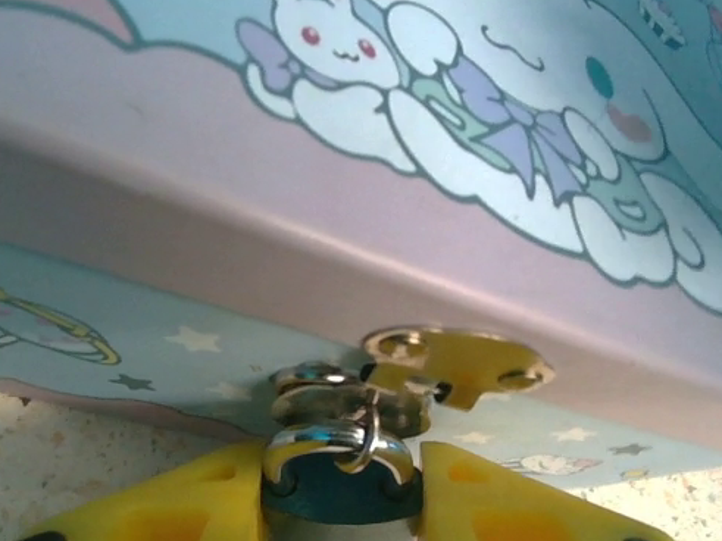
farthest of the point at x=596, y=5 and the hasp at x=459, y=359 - the point at x=596, y=5
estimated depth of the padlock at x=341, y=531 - 76 mm
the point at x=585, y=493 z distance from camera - 153 mm
